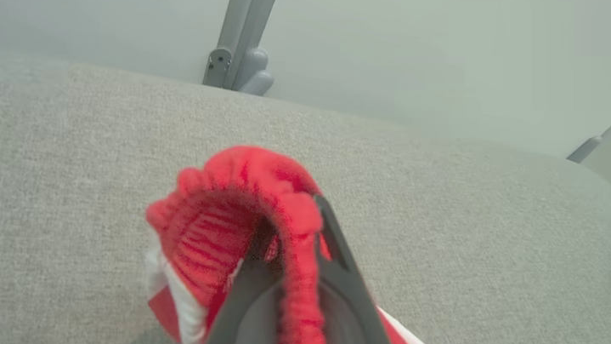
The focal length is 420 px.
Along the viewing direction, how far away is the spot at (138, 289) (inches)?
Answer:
About 8.2in
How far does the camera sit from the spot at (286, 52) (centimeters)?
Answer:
About 71.7cm
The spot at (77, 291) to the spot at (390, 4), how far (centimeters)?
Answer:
About 64.9cm
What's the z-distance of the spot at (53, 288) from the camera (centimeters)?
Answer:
About 19.2cm
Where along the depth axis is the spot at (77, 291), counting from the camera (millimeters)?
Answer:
About 196mm
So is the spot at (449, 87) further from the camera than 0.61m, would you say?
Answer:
Yes
